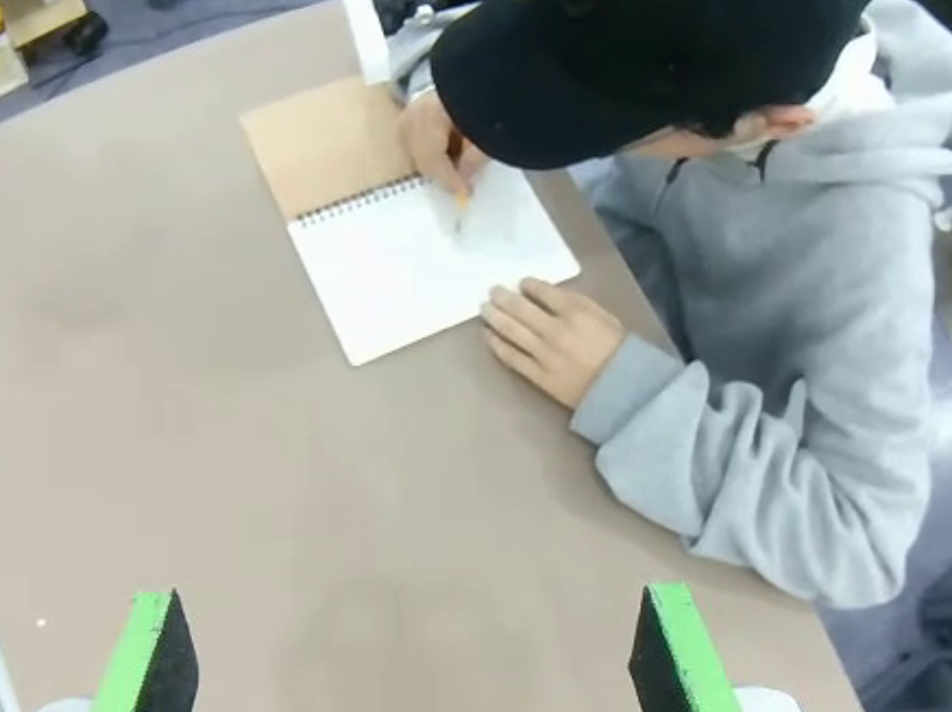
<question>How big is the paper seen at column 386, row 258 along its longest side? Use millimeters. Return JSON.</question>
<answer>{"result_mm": 206}</answer>
